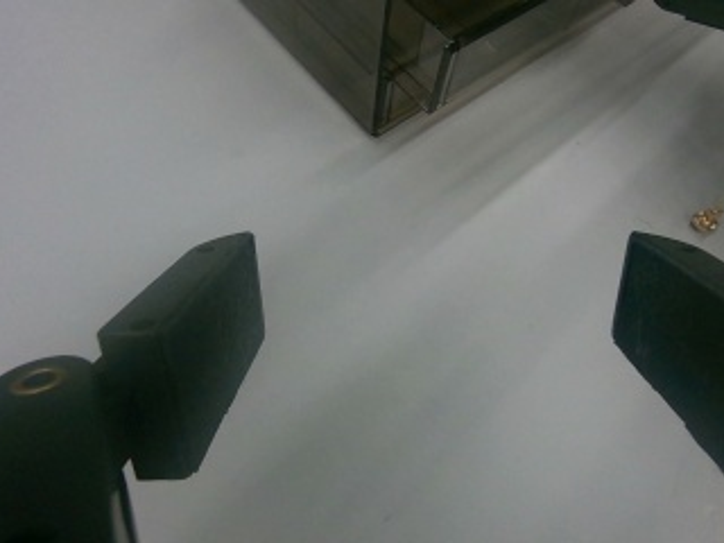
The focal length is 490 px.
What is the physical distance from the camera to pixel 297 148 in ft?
0.708

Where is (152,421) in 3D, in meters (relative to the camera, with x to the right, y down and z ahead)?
(-0.031, 0.022, 0.075)

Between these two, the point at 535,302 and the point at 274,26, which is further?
the point at 274,26

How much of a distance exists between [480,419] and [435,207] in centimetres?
8.9

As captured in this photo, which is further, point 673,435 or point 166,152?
point 166,152

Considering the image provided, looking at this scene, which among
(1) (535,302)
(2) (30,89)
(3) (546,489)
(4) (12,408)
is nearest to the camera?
(4) (12,408)

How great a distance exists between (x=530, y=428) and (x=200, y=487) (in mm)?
113

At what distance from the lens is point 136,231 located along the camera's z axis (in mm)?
196

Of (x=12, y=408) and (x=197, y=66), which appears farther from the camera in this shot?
(x=197, y=66)

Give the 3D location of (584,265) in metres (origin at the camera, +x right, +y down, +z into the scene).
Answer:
(0.094, -0.002, 0.200)

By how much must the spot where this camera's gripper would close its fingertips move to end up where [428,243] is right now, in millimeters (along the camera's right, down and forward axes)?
(13, -7, 93)

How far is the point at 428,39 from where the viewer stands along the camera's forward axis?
18.4 centimetres

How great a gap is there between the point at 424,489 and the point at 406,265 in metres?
0.082

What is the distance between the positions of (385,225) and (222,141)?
0.259 feet

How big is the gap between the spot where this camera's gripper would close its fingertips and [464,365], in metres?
0.087

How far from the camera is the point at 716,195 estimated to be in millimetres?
219

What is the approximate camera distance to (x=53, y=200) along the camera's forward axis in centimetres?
19.9

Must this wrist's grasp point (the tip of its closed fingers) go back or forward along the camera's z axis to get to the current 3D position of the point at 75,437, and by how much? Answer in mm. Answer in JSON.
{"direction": "back", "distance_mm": 47}

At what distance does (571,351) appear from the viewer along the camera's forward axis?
18.4 centimetres

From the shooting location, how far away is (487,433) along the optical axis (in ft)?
0.560

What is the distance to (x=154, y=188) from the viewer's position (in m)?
0.204

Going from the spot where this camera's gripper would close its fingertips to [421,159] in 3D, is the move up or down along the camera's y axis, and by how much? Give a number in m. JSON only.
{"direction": "up", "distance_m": 0.045}

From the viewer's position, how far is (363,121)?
0.217 m

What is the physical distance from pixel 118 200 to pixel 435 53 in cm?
13.7

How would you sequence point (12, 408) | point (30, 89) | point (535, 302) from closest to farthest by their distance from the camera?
point (12, 408) → point (535, 302) → point (30, 89)

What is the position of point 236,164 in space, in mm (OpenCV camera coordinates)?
(-52, -45, 211)

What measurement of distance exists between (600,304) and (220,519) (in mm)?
160
